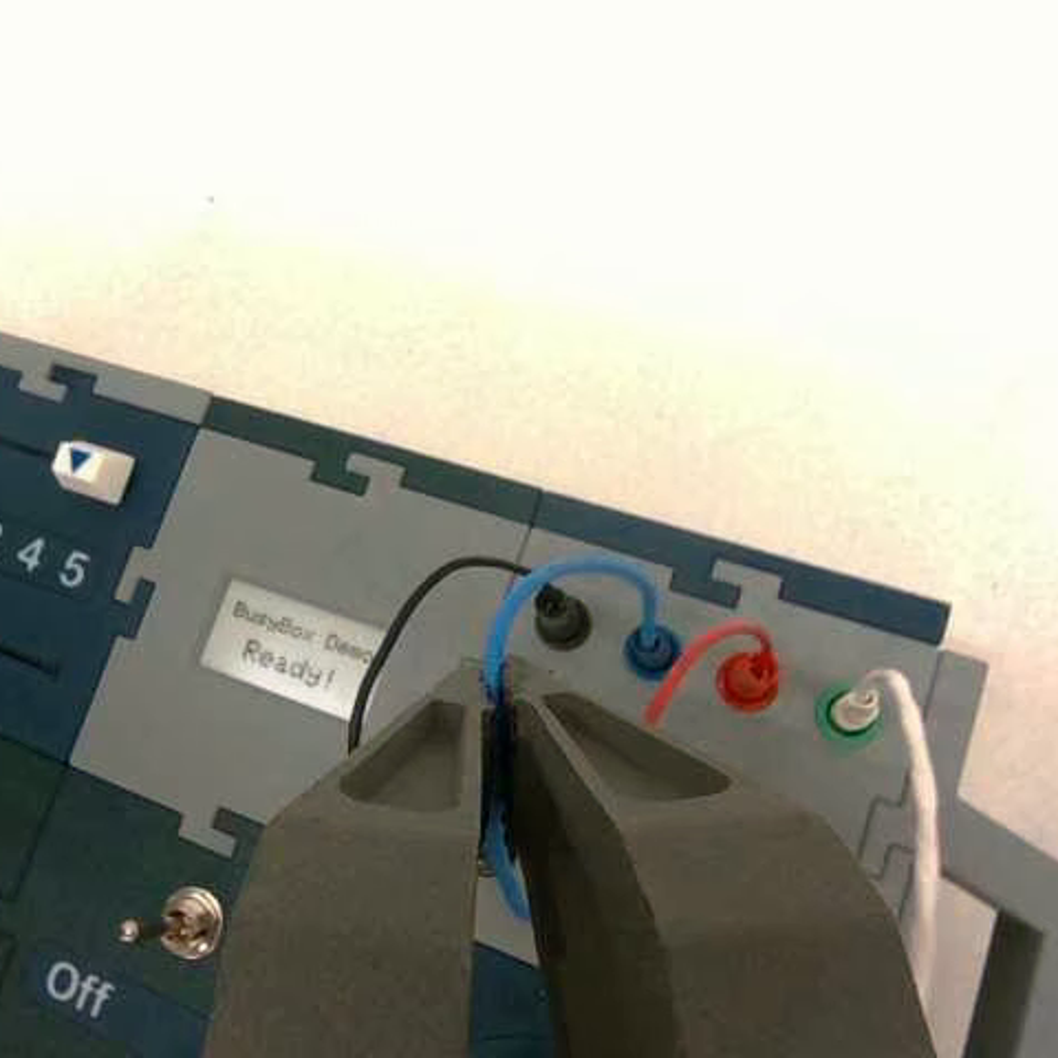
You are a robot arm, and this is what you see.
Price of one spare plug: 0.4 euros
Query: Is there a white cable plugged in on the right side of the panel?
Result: Yes, there is
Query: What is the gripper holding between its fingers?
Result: A blue wire
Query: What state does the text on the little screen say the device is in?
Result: Ready
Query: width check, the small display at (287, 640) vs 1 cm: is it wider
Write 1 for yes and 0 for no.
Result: 1
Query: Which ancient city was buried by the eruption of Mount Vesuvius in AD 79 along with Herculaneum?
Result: The Roman city of Pompeii was buried by that eruption.
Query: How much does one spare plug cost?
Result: One spare plug costs 0.4 euros.
